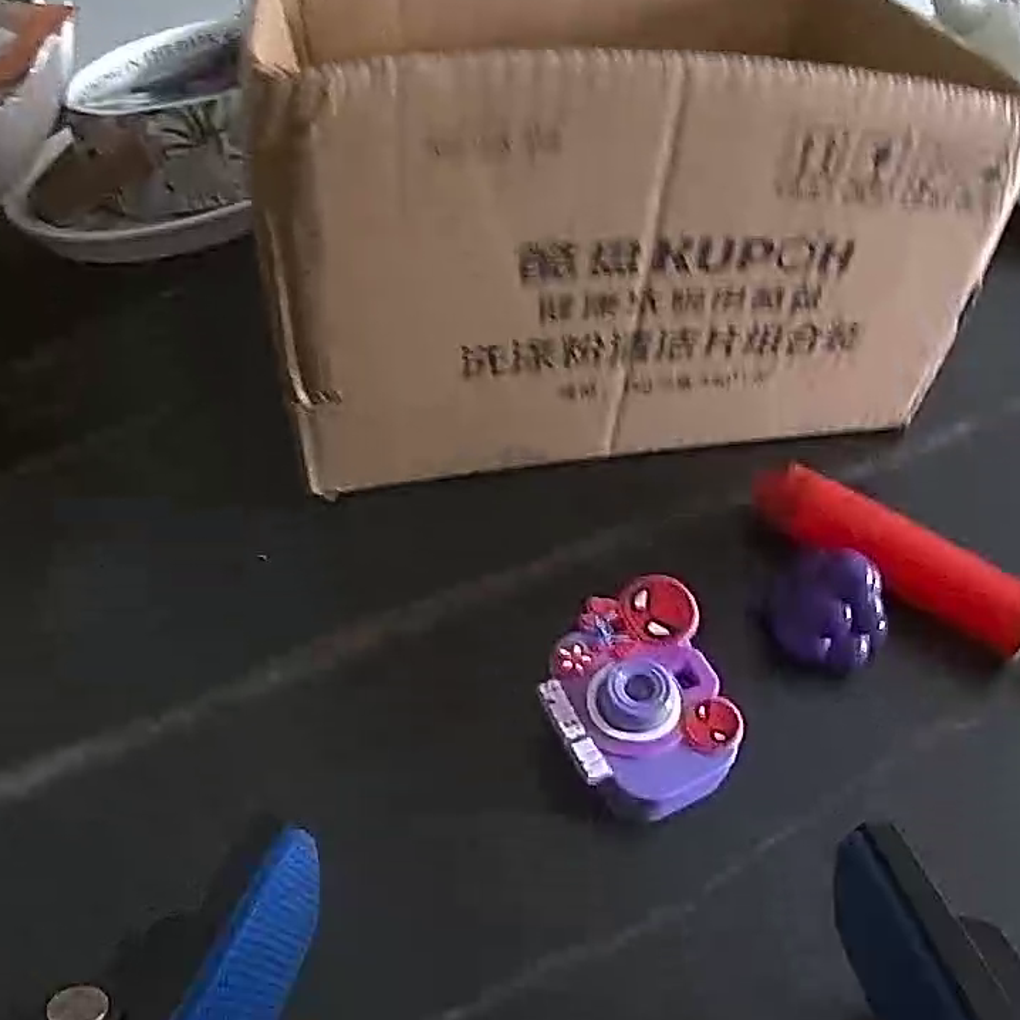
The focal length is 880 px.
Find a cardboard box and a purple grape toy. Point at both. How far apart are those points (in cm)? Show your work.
Cardboard box: pixel (581, 191), depth ≈ 20.8 cm
Purple grape toy: pixel (826, 601), depth ≈ 25.2 cm
Gap in the image plane ≈ 12.8 cm
Depth gap = 25.2 - 20.8 = 4.4 cm
Total distance = √(gap in the image plane² + depth gap²) = √(12.8² + 4.4²) = 13.5 cm
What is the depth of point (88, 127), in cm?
32.9
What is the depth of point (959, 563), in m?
0.266
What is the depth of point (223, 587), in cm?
26.4
